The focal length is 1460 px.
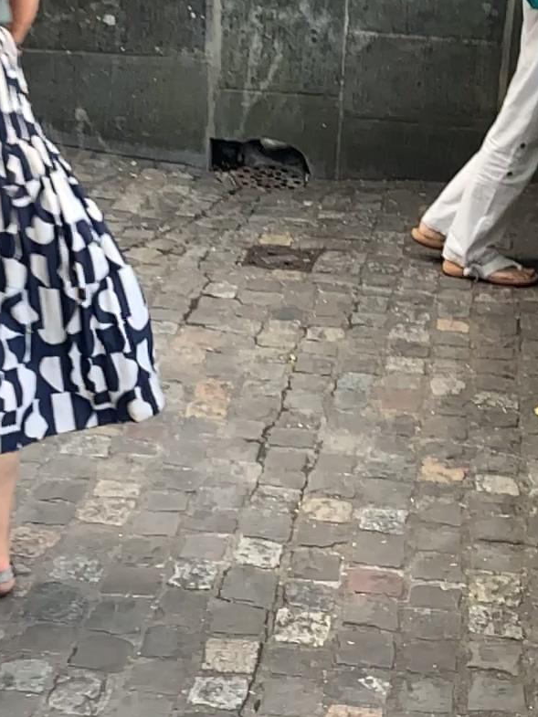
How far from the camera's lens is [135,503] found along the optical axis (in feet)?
9.48

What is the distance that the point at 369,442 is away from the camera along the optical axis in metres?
3.18

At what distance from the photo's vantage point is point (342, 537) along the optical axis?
9.19ft

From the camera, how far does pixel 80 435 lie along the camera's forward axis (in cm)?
306

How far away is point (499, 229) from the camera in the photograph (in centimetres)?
408

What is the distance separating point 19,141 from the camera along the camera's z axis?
2.32 meters

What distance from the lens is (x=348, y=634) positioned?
8.25ft
